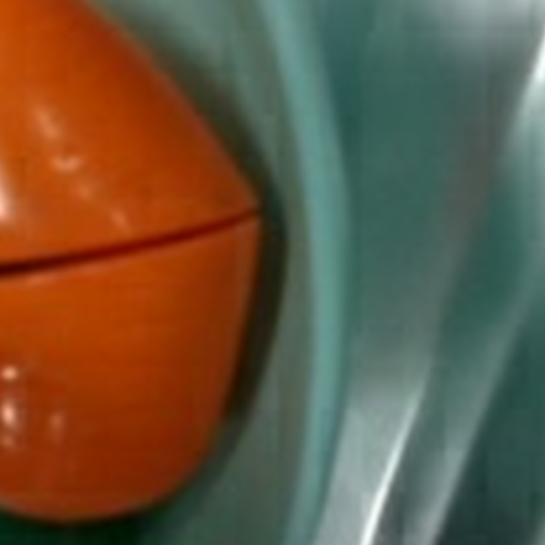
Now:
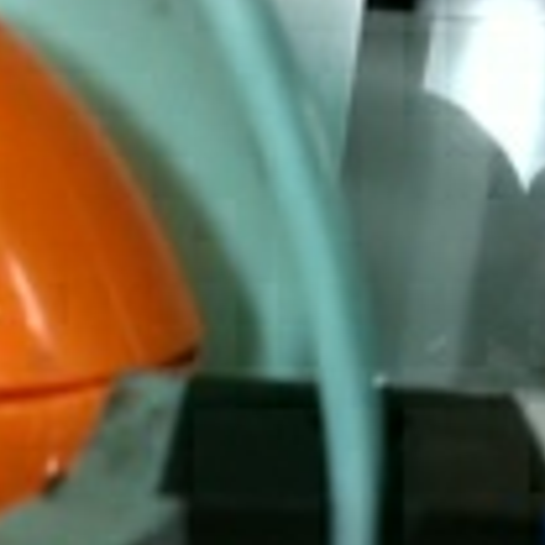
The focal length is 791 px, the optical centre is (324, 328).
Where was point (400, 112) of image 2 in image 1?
out of view
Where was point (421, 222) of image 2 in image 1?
out of view
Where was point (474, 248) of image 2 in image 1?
out of view
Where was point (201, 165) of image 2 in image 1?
out of view
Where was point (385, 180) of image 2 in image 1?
out of view
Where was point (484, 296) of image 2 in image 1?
out of view
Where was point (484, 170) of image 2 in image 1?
out of view
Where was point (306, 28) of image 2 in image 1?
out of view
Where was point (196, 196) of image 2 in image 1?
out of view
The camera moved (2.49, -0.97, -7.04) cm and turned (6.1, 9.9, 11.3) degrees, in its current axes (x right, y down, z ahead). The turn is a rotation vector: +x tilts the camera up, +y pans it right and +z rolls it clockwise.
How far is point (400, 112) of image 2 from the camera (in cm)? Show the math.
In image 1: out of view, so can't triangulate
Estimated depth ≈ 18.8 cm
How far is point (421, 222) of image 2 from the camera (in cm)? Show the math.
In image 1: out of view, so can't triangulate
Estimated depth ≈ 19.9 cm
